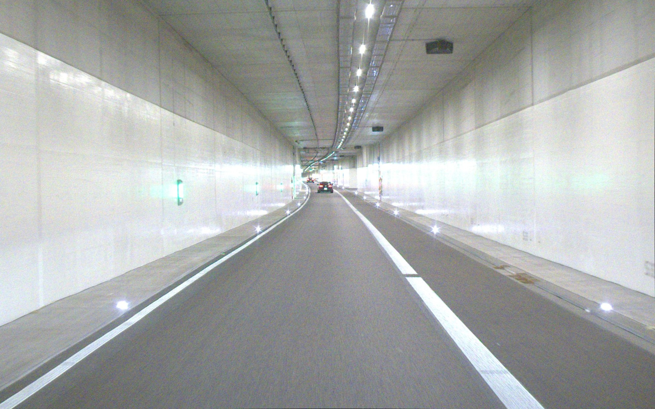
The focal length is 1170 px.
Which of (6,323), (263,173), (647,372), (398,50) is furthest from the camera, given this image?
(263,173)

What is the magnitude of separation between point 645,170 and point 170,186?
1062cm

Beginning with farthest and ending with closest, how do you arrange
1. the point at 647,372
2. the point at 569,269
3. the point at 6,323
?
the point at 569,269
the point at 6,323
the point at 647,372

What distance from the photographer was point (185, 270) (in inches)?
775

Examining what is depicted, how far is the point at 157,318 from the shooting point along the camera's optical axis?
13233mm

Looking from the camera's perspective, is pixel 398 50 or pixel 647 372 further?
pixel 398 50

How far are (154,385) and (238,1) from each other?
13.9 m

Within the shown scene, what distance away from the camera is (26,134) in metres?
12.8

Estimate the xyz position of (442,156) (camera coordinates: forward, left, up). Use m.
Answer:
(48.57, -4.89, 1.81)

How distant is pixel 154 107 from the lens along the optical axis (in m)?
21.4

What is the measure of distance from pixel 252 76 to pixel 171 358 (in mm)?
27380

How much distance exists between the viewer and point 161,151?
875 inches

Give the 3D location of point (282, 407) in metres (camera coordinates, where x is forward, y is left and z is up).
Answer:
(8.02, 0.29, -1.41)

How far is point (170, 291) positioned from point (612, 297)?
19.8 ft

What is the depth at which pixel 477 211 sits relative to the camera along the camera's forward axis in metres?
36.1

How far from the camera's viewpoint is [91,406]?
8019 mm

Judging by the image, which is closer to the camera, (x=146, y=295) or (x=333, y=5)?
(x=146, y=295)

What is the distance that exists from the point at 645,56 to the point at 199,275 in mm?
8036

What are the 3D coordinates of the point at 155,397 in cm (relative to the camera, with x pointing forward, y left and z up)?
(845, 123, -142)

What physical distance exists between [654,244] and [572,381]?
21.5ft

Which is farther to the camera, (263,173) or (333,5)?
(263,173)

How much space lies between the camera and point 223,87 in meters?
33.5

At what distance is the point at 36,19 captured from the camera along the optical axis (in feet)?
43.8
